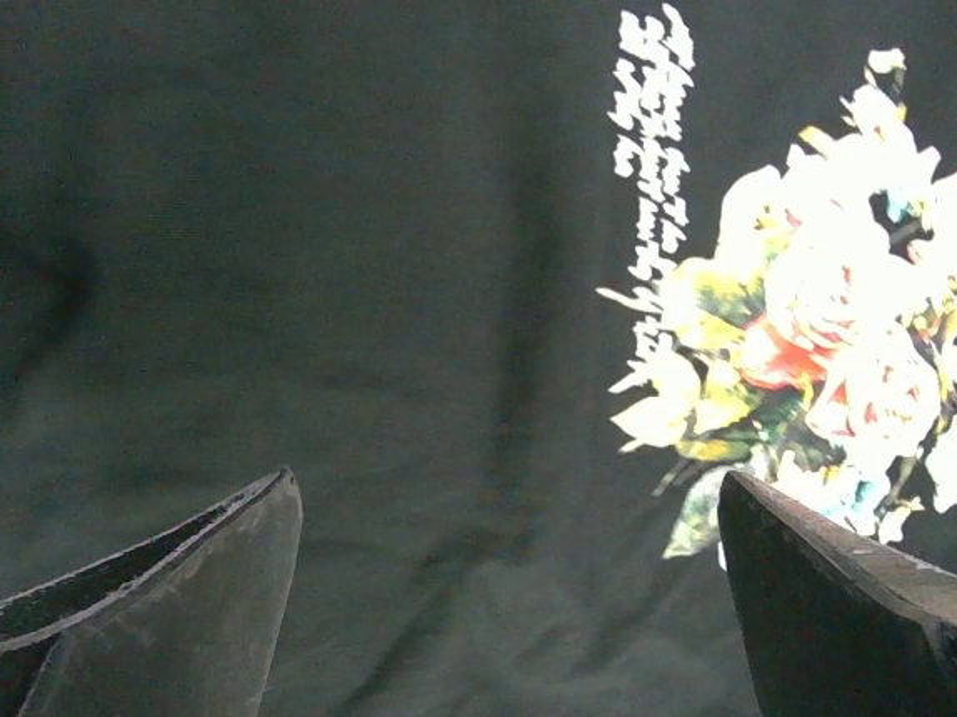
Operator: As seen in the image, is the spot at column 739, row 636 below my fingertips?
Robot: Yes.
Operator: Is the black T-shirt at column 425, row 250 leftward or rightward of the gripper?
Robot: Left, I think.
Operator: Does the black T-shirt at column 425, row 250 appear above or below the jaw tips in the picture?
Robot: The black T-shirt at column 425, row 250 appears above the jaw tips in the picture.
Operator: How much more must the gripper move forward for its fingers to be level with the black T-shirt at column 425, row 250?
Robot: That'd be 8.4 cm.
